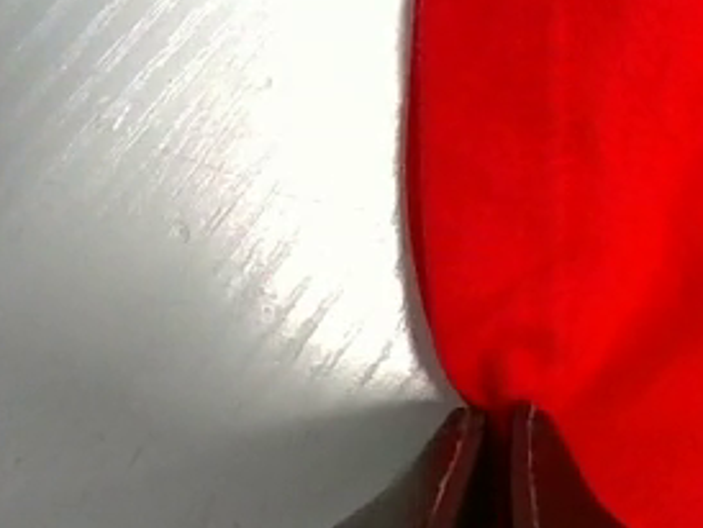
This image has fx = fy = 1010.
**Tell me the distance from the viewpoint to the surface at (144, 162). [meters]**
about 0.139 meters

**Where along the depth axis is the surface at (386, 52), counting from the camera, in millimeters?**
about 144 millimeters

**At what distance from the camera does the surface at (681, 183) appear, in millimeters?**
about 143 millimeters

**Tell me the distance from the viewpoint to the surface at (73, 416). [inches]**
about 5.5 inches

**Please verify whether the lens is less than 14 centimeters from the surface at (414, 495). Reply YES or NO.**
YES

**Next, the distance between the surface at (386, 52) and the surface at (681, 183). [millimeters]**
about 46 millimeters

